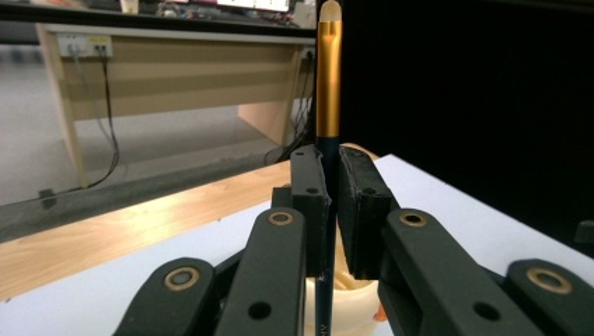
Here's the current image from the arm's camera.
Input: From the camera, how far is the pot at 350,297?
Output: About 198 millimetres
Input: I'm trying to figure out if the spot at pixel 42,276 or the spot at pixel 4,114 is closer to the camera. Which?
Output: The spot at pixel 42,276
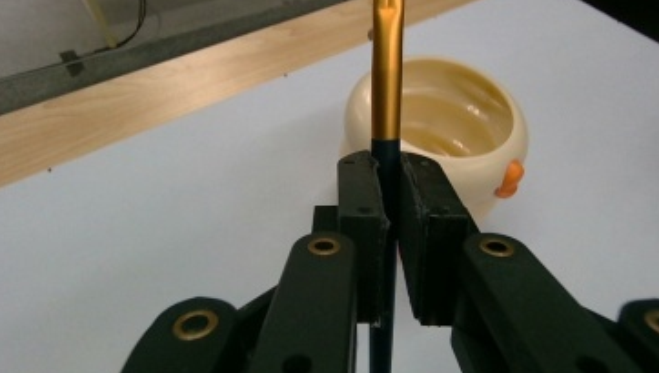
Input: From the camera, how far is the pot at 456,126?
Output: About 251 millimetres
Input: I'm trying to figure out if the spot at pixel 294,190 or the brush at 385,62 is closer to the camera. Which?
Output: The brush at 385,62
